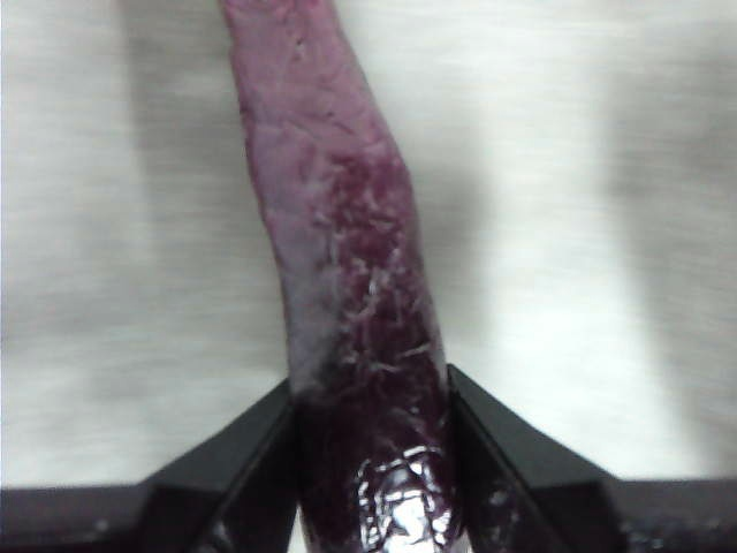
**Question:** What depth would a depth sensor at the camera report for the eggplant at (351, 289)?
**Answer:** Its depth is about 0.10 metres.

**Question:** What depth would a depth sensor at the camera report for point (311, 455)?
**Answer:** Its depth is about 0.10 metres.

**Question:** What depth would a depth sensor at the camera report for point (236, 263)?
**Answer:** Its depth is about 0.15 metres.

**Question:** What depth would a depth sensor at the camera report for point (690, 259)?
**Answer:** Its depth is about 0.18 metres.

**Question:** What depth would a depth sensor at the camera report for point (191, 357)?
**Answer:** Its depth is about 0.15 metres.

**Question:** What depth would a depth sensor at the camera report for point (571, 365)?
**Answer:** Its depth is about 0.17 metres.

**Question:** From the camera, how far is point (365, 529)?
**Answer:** Looks like 0.09 metres.

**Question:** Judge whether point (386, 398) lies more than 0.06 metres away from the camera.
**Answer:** yes

